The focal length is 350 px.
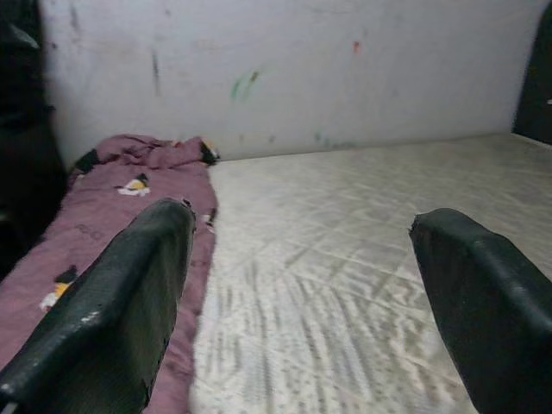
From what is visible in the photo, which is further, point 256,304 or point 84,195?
point 84,195

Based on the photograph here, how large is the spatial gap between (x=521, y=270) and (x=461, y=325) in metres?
0.020

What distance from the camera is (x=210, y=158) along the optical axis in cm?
129.6

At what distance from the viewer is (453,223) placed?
0.086 m

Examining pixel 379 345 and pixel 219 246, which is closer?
pixel 379 345

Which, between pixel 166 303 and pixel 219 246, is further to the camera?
pixel 219 246

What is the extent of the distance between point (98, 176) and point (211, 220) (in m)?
0.473

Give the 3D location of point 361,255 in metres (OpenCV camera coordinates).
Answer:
(0.186, 0.116, 0.758)

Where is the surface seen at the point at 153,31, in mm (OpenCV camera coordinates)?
(-410, -569, 1170)

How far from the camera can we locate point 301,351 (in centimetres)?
54.6

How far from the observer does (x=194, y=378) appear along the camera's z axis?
0.511 metres

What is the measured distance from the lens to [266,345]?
1.837ft

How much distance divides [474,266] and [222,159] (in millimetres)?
1344

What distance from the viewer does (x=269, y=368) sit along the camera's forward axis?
52.1 centimetres

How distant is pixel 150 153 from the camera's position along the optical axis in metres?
1.239

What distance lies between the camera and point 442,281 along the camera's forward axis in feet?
0.285

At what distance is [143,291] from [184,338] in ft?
1.765

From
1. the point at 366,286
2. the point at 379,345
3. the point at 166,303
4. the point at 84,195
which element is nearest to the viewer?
the point at 166,303

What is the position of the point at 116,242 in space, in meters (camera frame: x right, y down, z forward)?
(-0.032, 0.008, 0.072)

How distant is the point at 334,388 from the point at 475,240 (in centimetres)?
48.3

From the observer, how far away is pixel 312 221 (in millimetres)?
905

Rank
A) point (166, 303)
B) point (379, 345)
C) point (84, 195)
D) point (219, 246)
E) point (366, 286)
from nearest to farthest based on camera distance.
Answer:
point (166, 303), point (379, 345), point (366, 286), point (219, 246), point (84, 195)

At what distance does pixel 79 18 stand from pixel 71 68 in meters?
0.161
